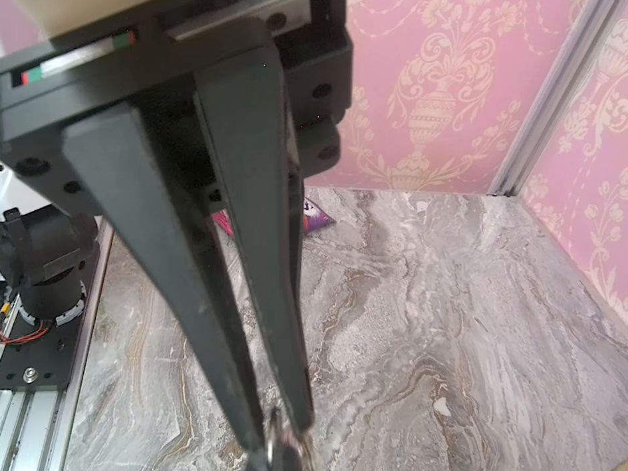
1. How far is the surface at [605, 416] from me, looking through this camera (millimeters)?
562 millimeters
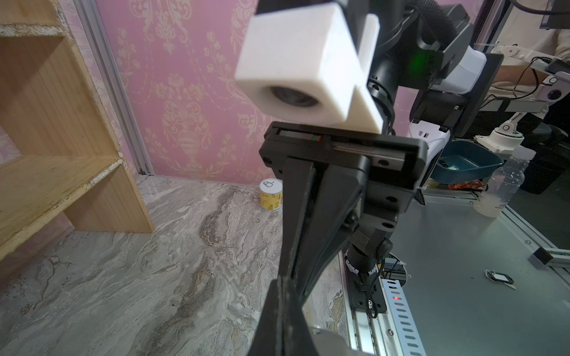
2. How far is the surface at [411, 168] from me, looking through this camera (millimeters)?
111 millimeters
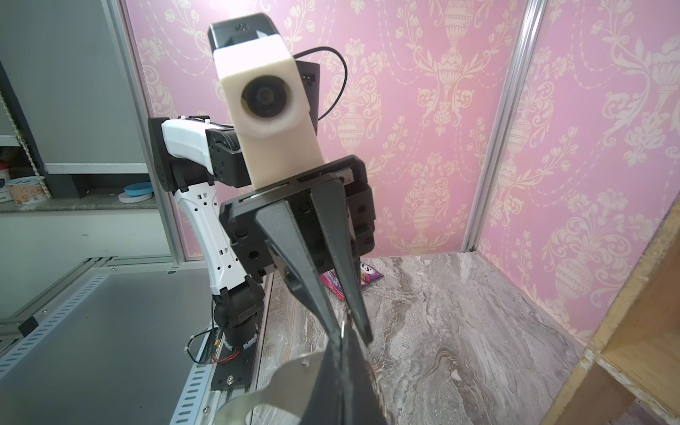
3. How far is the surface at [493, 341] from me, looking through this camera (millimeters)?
549 millimeters
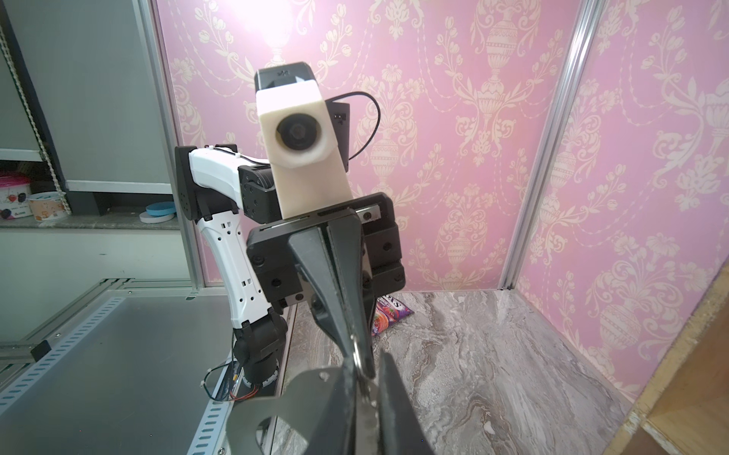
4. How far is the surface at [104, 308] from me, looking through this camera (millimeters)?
670 millimeters
